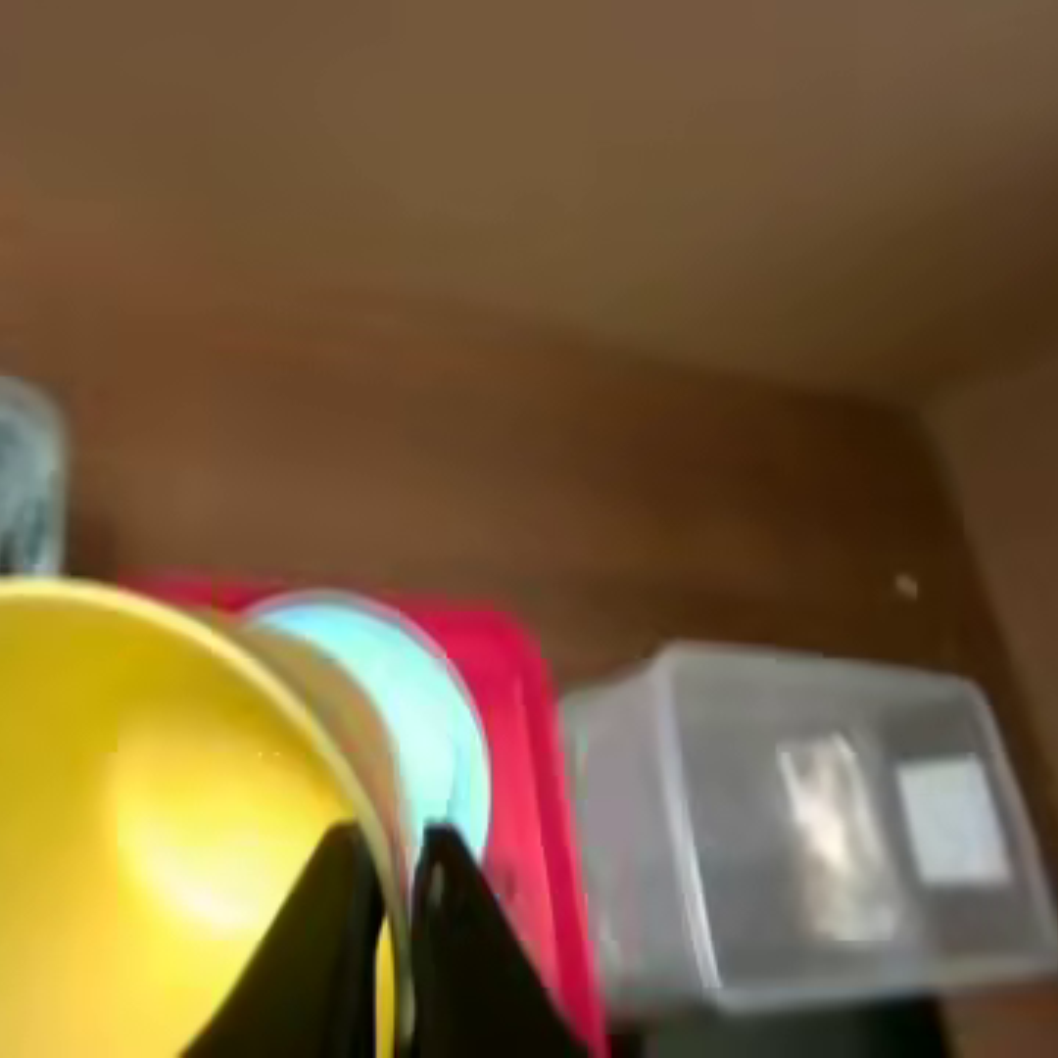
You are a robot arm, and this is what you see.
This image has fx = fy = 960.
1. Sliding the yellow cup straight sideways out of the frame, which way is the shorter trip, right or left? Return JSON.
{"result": "left"}
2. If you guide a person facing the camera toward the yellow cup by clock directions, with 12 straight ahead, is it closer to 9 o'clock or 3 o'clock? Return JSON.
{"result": "3 o'clock"}
